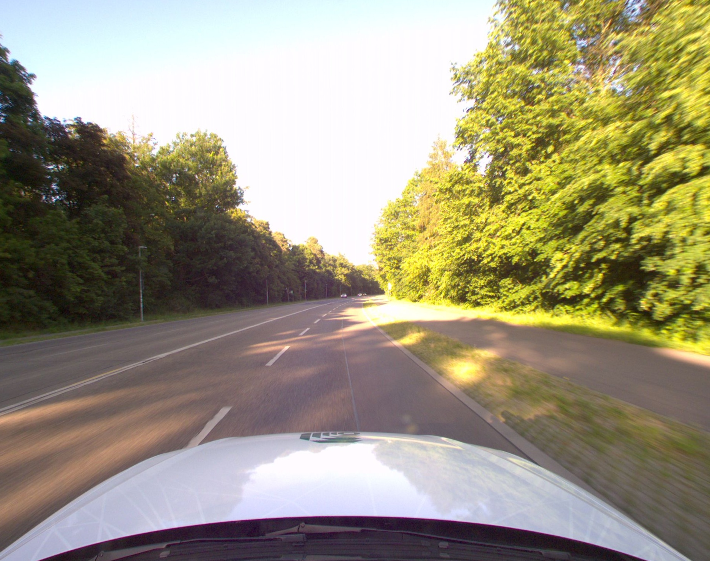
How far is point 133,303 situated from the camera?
27.6 m

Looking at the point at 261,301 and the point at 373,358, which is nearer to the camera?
the point at 373,358

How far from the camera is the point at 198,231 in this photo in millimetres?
34602

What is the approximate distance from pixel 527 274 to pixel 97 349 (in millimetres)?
20762

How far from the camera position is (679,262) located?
884 cm

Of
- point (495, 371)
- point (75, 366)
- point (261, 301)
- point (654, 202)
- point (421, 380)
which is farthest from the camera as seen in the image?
point (261, 301)

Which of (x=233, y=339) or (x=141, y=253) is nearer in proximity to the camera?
(x=233, y=339)

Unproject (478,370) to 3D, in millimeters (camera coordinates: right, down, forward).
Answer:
(2296, 1687, 7126)

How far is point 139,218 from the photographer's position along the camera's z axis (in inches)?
1153

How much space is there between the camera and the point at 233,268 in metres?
38.9

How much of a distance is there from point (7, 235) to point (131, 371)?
14479 millimetres

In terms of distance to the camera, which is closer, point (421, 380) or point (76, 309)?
point (421, 380)

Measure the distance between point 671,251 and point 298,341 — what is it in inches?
388

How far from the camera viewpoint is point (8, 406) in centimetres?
479

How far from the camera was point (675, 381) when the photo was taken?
6.04 metres

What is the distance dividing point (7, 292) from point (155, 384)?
1585 centimetres

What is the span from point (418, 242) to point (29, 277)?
4187 centimetres

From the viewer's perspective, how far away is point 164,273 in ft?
104

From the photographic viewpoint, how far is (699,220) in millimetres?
8434

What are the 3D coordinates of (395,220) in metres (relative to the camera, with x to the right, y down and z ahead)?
(6.03, -9.17, 58.75)

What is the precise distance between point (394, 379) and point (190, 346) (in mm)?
7119

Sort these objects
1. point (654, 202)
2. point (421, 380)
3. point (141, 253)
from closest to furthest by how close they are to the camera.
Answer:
point (421, 380) < point (654, 202) < point (141, 253)

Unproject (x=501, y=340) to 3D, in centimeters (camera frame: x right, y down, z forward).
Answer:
(428, 177, 1125)
